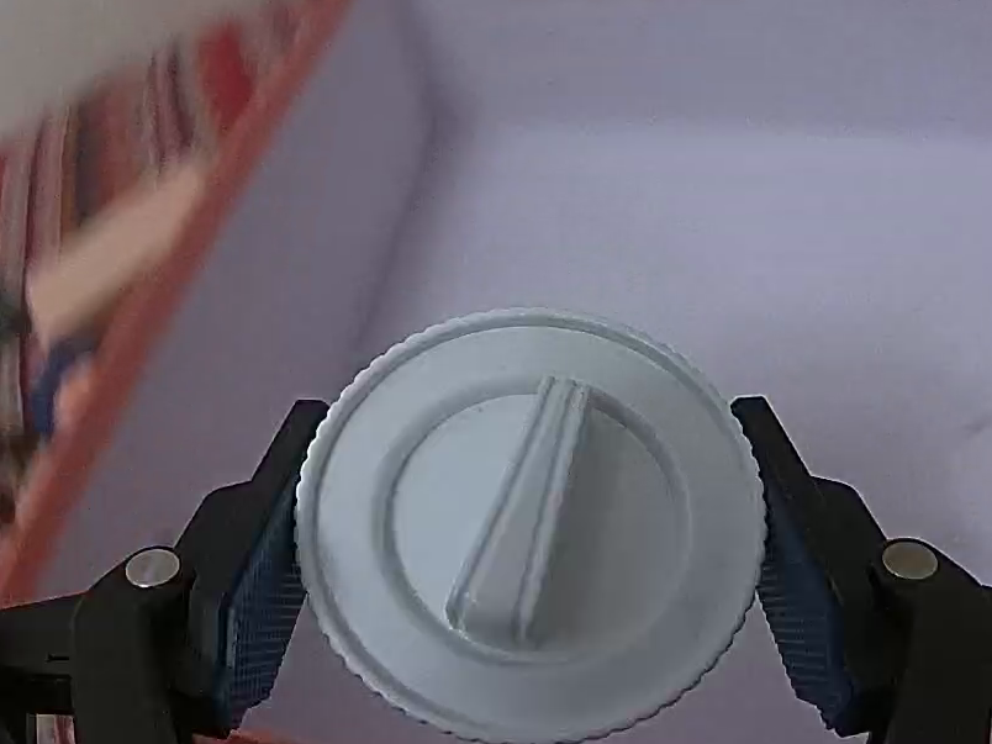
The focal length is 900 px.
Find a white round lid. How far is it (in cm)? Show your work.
Location: (531, 524)
Opposite edges: (296, 527), (763, 527)
Apparent size = 763 - 296 = 467 px
Physical size: about 4.4 cm
Depth = focal length * physical size / apparent size = 900 * 4.4 / 467 = 8.5 cm
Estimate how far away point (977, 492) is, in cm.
23.9
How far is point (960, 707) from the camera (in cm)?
5.5
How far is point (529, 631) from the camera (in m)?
0.074
